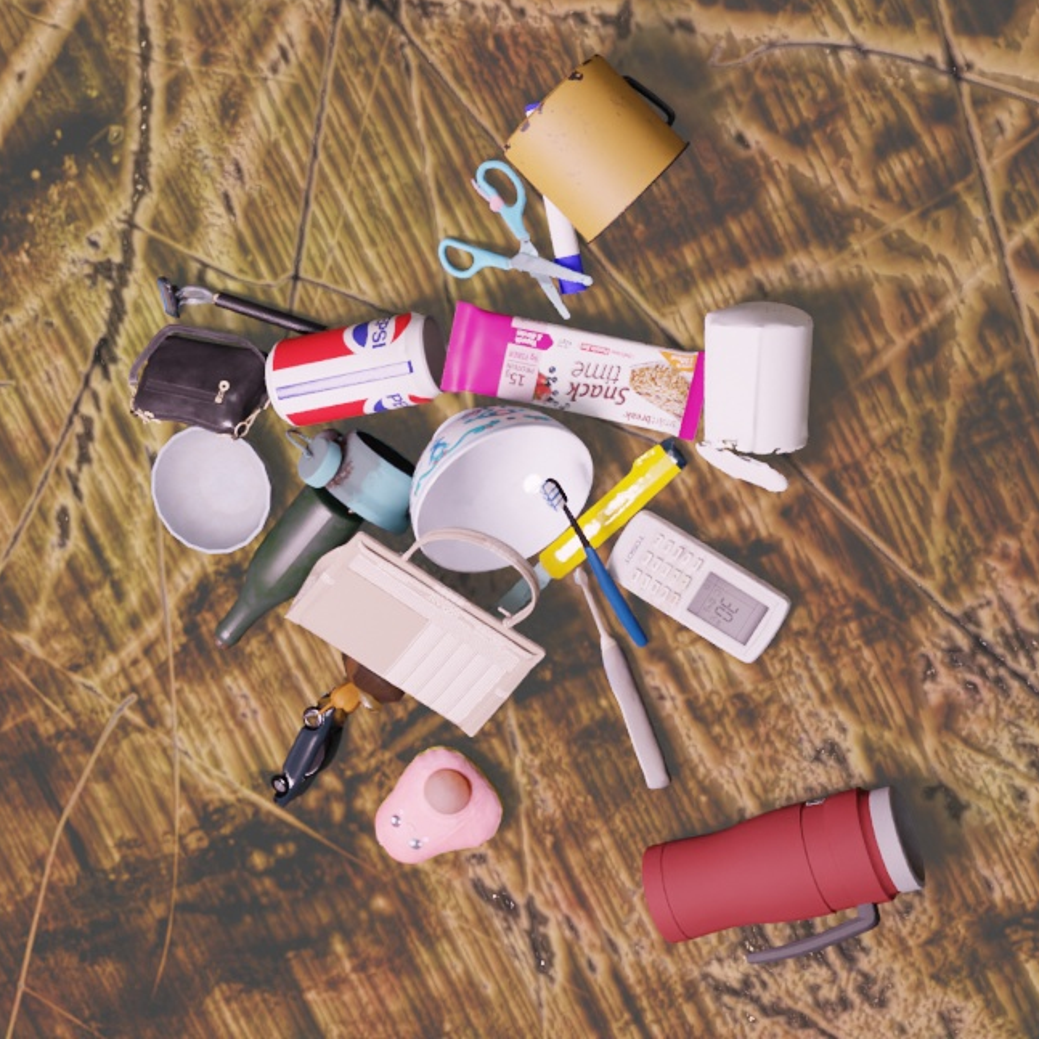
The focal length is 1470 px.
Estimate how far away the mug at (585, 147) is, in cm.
104.8
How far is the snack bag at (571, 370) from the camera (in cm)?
110.7
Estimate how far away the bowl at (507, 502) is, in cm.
112.0
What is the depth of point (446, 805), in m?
1.186
